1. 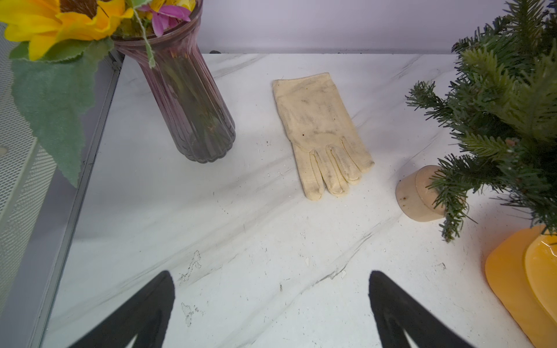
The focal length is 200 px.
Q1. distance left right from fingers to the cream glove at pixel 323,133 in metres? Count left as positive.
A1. -0.093

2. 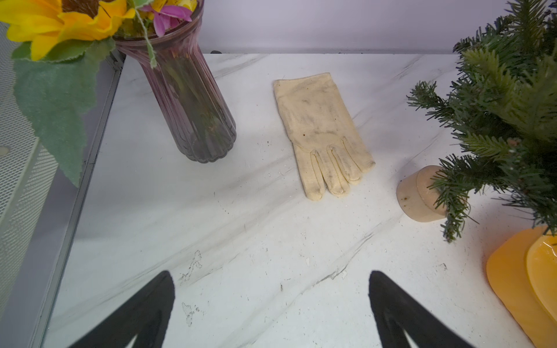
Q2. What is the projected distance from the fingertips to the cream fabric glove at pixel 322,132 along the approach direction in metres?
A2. 0.300

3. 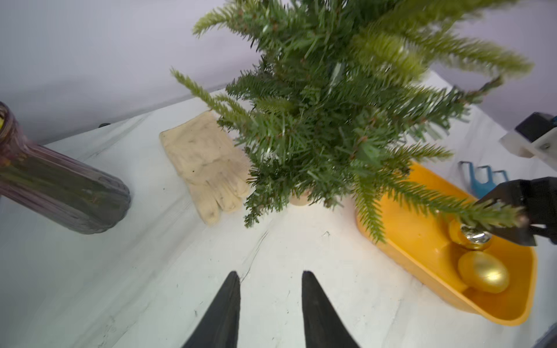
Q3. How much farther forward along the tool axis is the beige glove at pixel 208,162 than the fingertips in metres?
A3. 0.325

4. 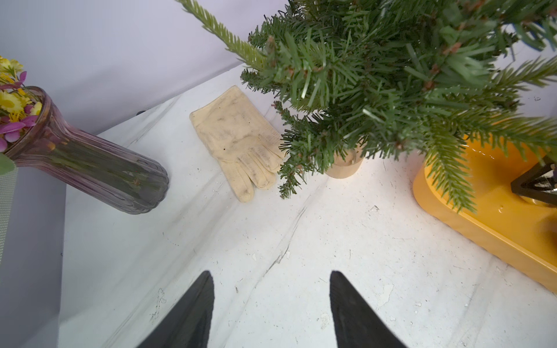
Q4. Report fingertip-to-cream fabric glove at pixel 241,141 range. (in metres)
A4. 0.334

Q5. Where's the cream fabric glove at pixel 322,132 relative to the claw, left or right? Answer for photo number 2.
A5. right

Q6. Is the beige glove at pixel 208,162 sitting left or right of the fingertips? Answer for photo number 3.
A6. left

